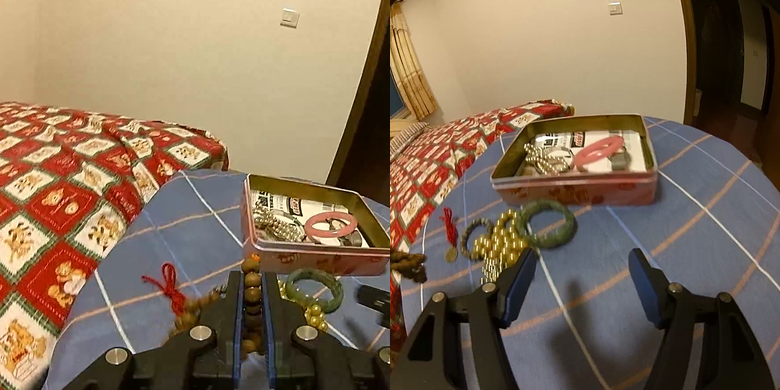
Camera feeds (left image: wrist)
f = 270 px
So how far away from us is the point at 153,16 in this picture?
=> 137.0 centimetres.
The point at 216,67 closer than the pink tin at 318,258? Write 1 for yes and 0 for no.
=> 0
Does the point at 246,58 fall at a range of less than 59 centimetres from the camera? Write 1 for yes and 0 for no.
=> 0
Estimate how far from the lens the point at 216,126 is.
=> 156.2 centimetres.
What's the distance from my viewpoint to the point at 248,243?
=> 30.8 centimetres.
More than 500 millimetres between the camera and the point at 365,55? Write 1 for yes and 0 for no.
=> 1
